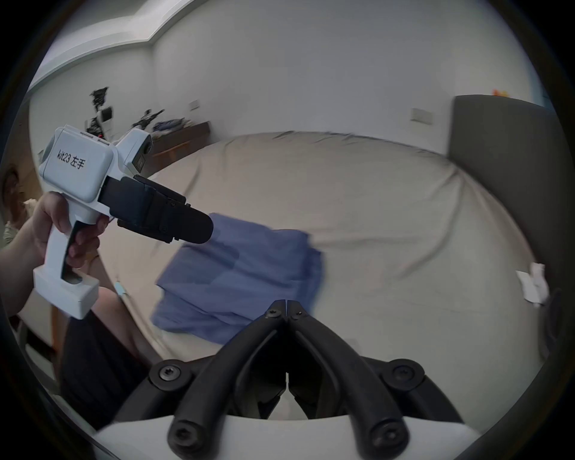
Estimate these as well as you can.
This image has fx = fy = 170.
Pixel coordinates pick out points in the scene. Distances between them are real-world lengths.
The straight-line distance between the point at x=286, y=177 and the point at x=287, y=81 is 114.1 centimeters.
In this image, the depth of the point at x=285, y=131 is roughly 131.7 centimeters.
The point at x=266, y=210 lies at a distance from the point at x=285, y=131 of about 124.1 centimeters.
Comparing the point at x=266, y=210 with the point at x=217, y=104, the object at greater depth is the point at x=217, y=104.
The z-distance from the camera to the point at x=240, y=117 is 137.3 centimeters.
